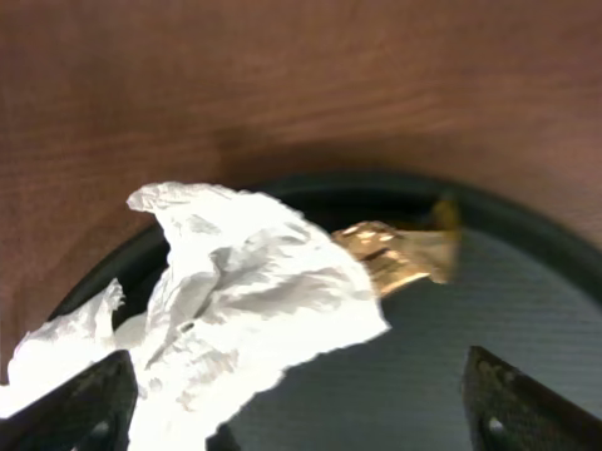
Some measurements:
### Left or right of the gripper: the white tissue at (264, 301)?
Left

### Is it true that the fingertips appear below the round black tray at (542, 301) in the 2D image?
Yes

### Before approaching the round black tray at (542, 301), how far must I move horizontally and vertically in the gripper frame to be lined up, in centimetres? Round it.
Right 12 centimetres, down 5 centimetres

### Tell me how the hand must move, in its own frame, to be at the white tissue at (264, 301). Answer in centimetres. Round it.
Left 2 centimetres, down 3 centimetres, forward 7 centimetres

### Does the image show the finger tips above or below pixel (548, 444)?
Above

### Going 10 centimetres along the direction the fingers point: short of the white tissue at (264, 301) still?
No

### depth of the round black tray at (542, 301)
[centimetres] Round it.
Roughly 19 centimetres

